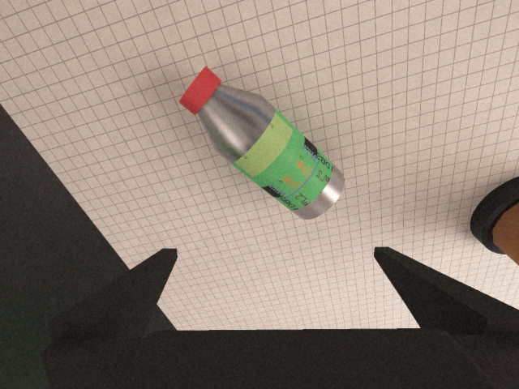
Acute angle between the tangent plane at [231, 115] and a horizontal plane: 33 degrees
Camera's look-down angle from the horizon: 58 degrees
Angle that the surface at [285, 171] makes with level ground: 7 degrees
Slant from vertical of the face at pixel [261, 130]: 59 degrees
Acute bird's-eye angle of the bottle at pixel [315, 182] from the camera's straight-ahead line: 46 degrees
